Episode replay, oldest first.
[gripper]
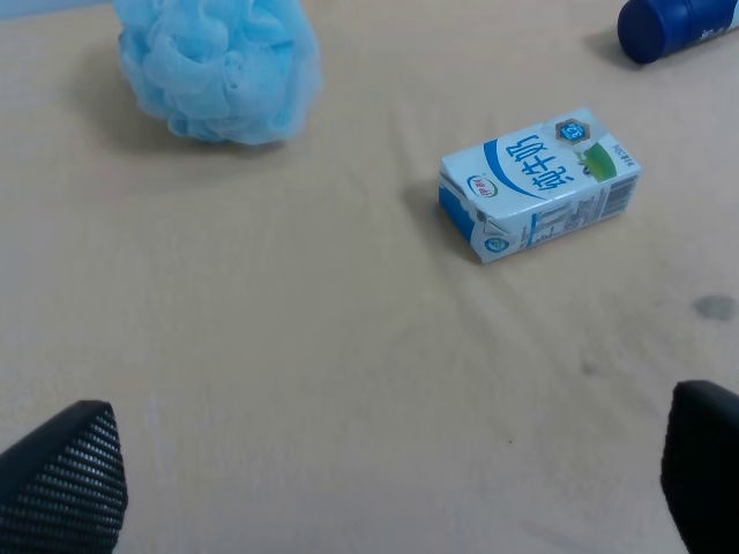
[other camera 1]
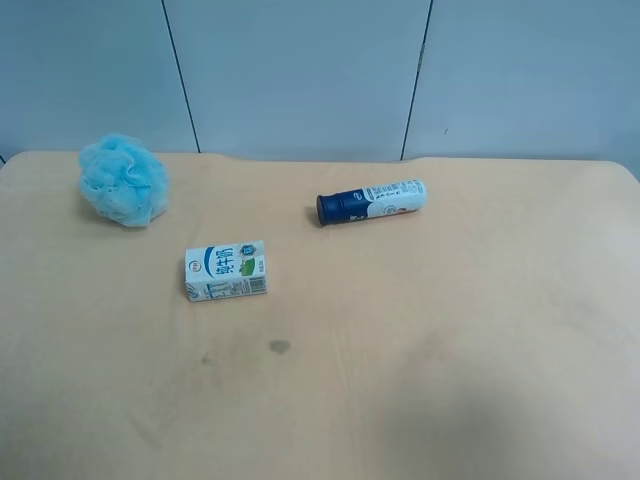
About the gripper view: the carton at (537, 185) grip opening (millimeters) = 72
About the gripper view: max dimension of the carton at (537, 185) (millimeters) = 114
